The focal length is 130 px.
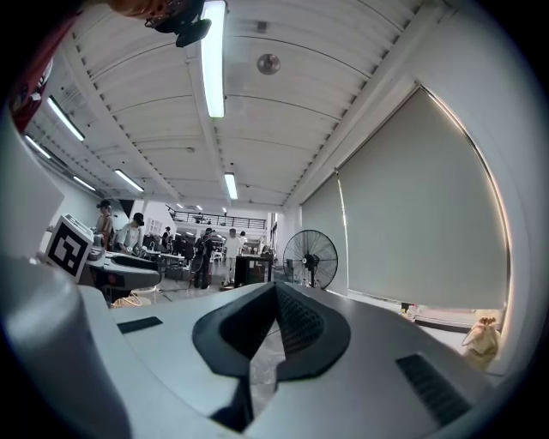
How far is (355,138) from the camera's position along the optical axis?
146.9cm

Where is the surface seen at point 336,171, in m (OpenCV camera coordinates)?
(1.075, -0.856, 2.112)

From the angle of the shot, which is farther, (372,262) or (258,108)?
(258,108)

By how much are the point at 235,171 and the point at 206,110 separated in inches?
62.64

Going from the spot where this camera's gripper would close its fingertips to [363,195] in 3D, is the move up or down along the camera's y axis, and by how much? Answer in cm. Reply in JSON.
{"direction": "up", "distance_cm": 36.0}

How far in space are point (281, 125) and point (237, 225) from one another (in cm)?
427.9

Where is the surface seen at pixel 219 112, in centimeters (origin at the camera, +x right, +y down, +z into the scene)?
(-62.7, -117.2, 112.5)

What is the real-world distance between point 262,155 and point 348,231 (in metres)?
2.033

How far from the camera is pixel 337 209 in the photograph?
2.067m

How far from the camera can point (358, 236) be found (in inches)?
60.99

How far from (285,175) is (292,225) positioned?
1483 mm

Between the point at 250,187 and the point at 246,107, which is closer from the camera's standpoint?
the point at 246,107

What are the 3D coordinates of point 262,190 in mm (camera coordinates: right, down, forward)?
(-384, -824, 3706)

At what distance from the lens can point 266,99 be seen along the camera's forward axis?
1320mm

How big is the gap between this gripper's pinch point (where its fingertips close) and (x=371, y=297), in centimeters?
179.9

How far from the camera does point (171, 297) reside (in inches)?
81.26

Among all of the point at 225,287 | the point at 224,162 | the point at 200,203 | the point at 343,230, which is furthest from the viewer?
the point at 200,203

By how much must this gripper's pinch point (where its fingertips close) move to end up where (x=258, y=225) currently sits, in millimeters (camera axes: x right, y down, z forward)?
(-736, 200, 5353)

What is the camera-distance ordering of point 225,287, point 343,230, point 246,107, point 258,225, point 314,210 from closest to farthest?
point 246,107 → point 343,230 → point 314,210 → point 225,287 → point 258,225

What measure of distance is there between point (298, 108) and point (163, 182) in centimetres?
393.3

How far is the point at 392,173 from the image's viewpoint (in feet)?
3.542

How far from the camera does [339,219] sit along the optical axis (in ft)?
6.553

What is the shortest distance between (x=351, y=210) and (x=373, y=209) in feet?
1.316

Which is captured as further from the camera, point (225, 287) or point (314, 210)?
point (225, 287)

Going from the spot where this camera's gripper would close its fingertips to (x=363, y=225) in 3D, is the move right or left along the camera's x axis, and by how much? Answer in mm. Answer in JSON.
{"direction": "right", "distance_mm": 1129}

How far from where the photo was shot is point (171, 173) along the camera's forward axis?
9.123 ft

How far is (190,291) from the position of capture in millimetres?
2650
